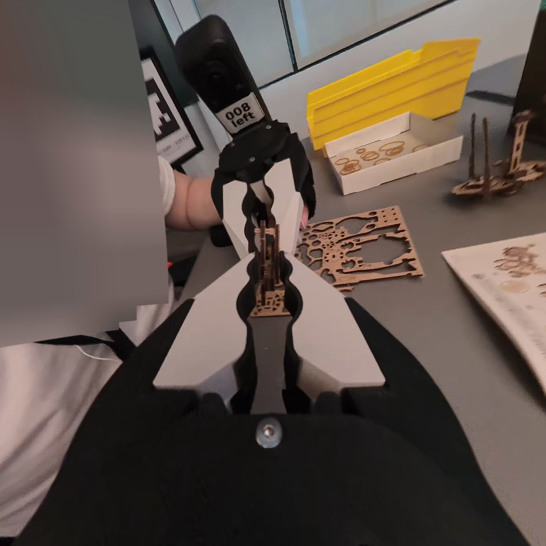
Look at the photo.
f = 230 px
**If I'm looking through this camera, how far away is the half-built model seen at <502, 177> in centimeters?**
25.3 cm

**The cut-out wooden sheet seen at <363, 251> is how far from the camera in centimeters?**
27.8 cm

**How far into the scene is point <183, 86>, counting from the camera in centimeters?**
119.4 cm

